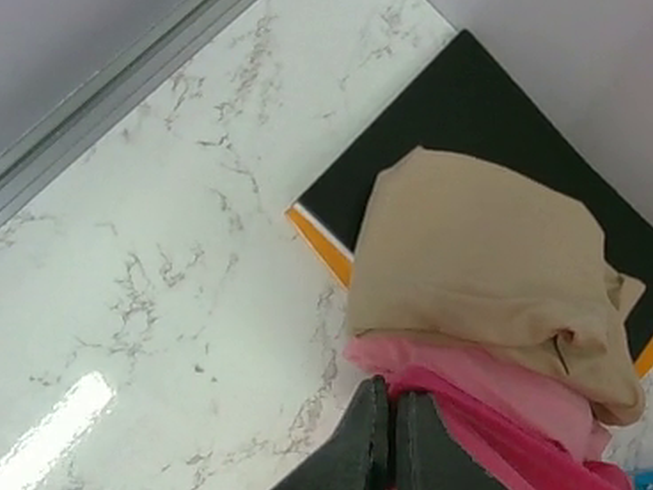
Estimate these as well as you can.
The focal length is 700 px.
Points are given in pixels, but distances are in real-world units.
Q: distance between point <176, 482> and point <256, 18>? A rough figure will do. 377mm
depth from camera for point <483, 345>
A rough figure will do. 484mm
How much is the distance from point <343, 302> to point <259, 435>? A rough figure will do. 124mm
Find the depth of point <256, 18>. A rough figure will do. 603mm
